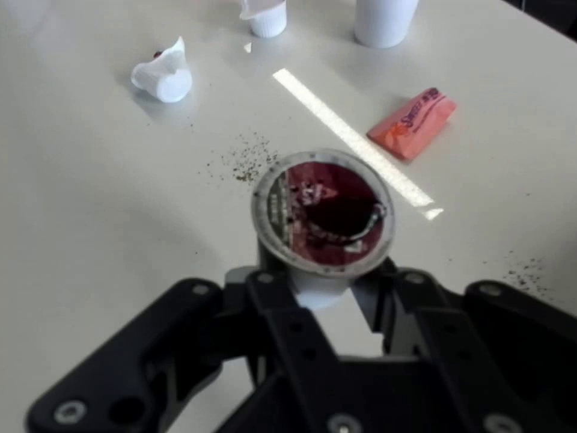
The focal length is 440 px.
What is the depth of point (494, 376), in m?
0.082
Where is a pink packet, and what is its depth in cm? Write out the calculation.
Location: (404, 133)
Endpoints: (386, 150), (442, 94)
Span in pixels = sqrt((442 - 386)^2 + (150 - 94)^2) = 79 px
Actual span ≈ 4.9 cm
Depth = focal length * actual span / span in pixels = 440 * 4.9 / 79 = 27.3 cm
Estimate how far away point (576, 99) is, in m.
0.276
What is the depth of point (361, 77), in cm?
30.4
